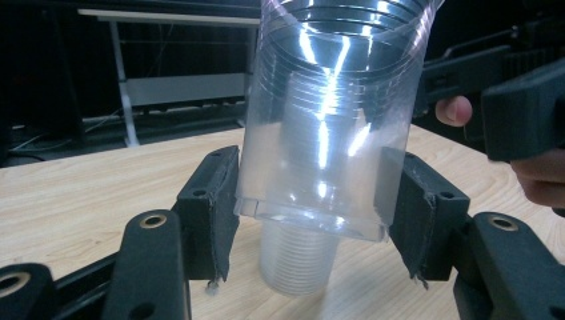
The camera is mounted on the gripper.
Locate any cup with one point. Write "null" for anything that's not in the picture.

(333,114)

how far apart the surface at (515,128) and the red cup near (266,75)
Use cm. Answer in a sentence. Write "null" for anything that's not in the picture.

null

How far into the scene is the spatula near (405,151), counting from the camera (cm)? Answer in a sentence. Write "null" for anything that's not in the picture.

null

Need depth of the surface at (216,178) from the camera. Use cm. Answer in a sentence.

That's 8.0 centimetres.

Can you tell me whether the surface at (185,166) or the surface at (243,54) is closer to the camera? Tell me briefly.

the surface at (185,166)

